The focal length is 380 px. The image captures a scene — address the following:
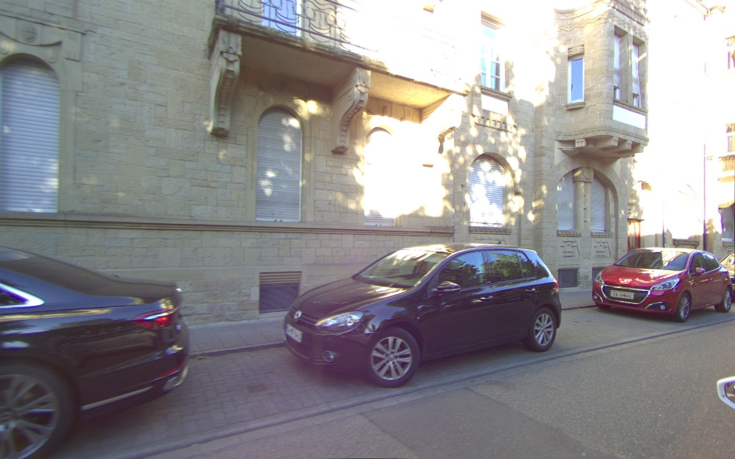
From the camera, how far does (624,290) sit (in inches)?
318

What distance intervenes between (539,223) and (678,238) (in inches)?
371

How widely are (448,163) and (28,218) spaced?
7774 mm

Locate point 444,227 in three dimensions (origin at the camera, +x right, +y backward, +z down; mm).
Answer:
(1779, -9019, -105)

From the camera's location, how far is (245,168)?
6690 millimetres

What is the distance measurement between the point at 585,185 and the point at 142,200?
40.5 feet

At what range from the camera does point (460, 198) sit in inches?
388

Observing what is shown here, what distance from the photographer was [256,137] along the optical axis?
7.07m

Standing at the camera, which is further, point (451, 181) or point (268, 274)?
point (451, 181)

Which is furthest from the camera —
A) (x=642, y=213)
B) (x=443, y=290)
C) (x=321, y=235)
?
(x=642, y=213)

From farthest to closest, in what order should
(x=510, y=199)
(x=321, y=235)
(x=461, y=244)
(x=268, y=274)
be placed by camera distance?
(x=510, y=199)
(x=461, y=244)
(x=321, y=235)
(x=268, y=274)

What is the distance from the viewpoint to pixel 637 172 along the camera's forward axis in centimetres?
1425

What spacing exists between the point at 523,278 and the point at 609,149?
8477mm

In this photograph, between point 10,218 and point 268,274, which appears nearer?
point 10,218

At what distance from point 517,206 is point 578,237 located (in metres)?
2.77

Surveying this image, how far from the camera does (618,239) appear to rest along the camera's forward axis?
42.8 feet

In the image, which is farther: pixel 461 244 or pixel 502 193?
pixel 502 193

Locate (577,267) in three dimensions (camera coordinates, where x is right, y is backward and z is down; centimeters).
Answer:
(659, -1199, 108)

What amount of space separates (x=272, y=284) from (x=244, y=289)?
561mm

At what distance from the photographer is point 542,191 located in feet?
35.9

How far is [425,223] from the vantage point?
28.7ft

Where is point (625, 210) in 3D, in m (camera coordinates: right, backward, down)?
(9.62, -14.20, -0.80)

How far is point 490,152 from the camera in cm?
1032
